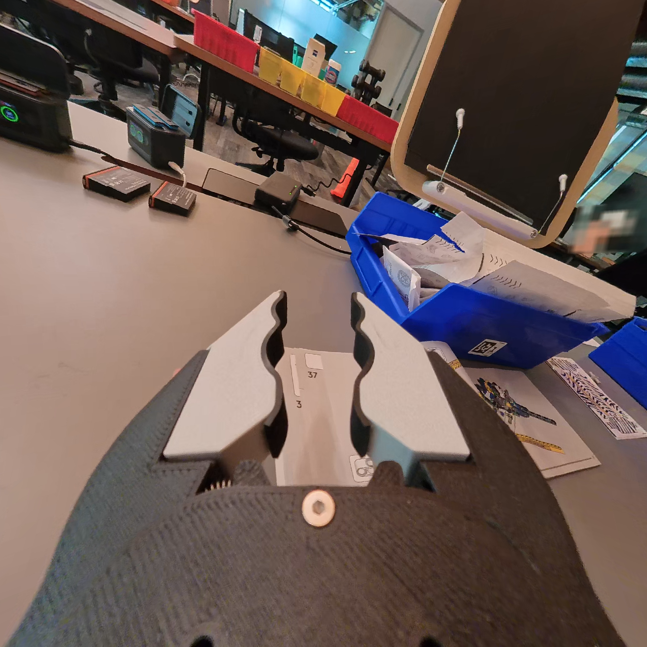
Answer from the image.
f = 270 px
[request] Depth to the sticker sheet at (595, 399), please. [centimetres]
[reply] 42.8 centimeters
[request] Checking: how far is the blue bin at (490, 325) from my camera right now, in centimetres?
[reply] 29.4 centimeters
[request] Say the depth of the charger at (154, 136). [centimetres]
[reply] 36.1 centimeters
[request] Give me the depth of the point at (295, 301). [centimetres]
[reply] 30.1 centimeters
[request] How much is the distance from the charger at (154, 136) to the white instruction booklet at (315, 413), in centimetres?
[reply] 41.5 centimeters
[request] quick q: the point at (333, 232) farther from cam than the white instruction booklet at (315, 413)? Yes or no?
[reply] yes
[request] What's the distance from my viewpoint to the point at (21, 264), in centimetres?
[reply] 20.0 centimeters
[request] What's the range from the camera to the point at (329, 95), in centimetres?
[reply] 134.4 centimeters
